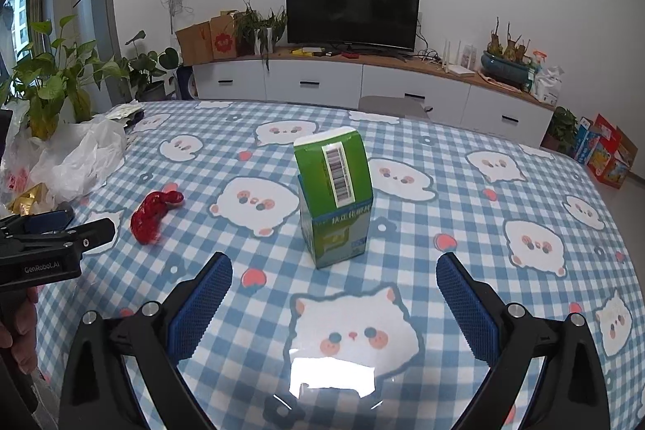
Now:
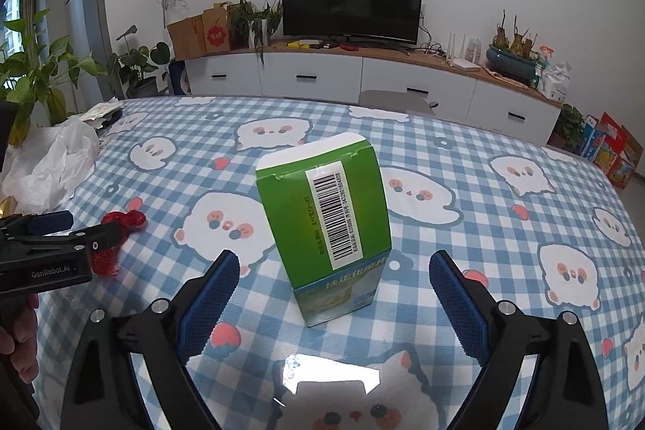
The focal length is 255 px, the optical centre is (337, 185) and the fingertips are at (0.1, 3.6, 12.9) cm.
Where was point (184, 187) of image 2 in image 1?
[215, 174]
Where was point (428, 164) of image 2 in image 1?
[412, 157]
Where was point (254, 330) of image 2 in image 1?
[276, 272]
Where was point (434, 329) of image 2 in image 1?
[412, 274]
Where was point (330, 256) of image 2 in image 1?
[335, 197]
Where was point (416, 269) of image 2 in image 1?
[399, 231]
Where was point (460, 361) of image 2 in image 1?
[434, 299]
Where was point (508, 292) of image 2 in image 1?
[475, 252]
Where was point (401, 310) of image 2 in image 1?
[387, 259]
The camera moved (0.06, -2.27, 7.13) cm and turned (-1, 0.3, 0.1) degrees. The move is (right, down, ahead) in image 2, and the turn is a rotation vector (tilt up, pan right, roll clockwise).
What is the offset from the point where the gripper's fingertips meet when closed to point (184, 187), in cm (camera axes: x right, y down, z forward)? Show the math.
Same point in image 1: (215, 174)
Lens distortion: too large to triangulate
Depth by eye ≈ 24.3 cm
Right of the camera ≈ -16.6 cm
Down from the camera ≈ 0.2 cm
Offset = (right, down, depth) - fingertips = (-16.6, 0.2, 24.3) - (0.1, 3.6, 12.9) = (-16.7, -3.4, 11.4) cm
Is that point where the fingertips would close? no
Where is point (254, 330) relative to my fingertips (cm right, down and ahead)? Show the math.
Same point in image 1: (276, 272)
Lens distortion: too large to triangulate
Depth by eye ≈ 14.5 cm
Right of the camera ≈ -5.6 cm
Down from the camera ≈ 9.7 cm
Offset = (right, down, depth) - fingertips = (-5.6, 9.7, 14.5) - (0.1, 3.6, 12.9) = (-5.7, 6.1, 1.6) cm
Is that point where the fingertips would close? no
